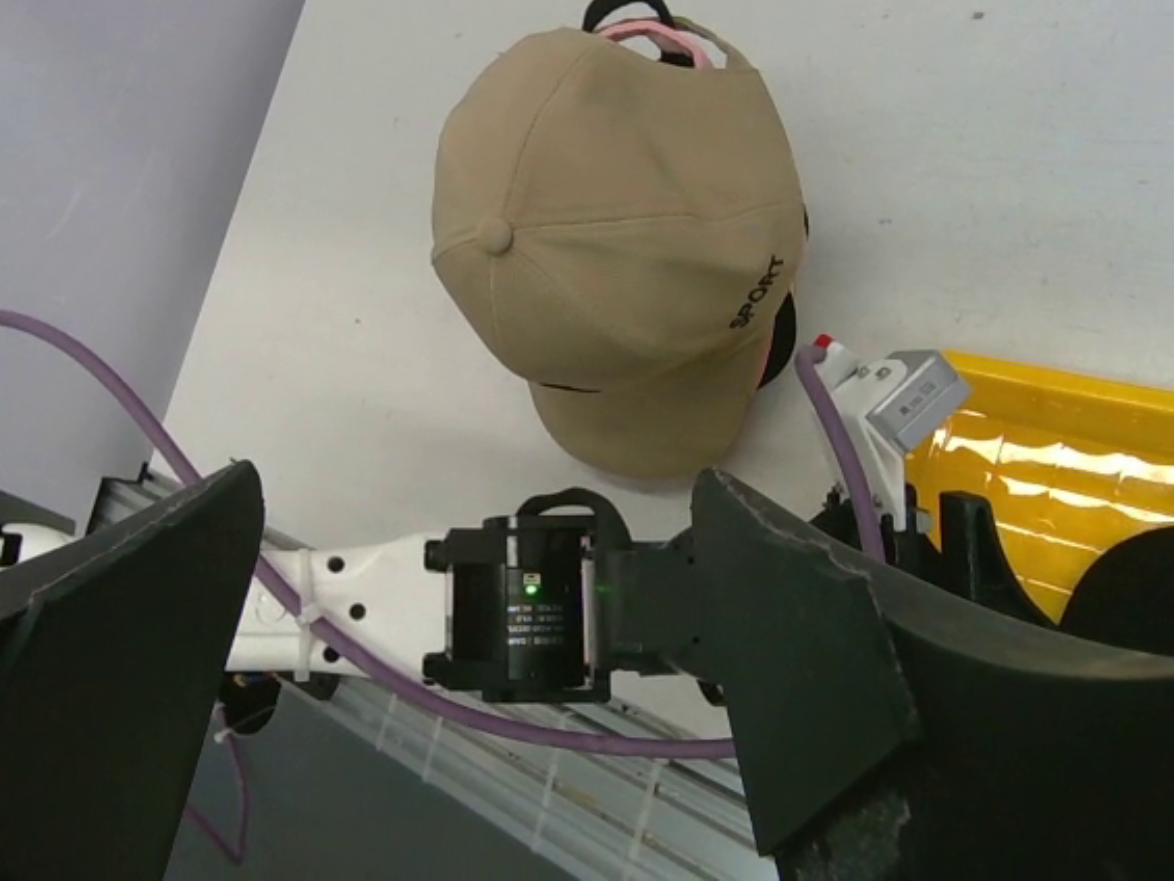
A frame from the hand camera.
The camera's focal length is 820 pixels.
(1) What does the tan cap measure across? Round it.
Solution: The tan cap: about 18 cm.
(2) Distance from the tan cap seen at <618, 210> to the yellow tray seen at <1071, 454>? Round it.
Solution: 28 cm or so.
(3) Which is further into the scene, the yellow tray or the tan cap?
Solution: The farther one is the yellow tray.
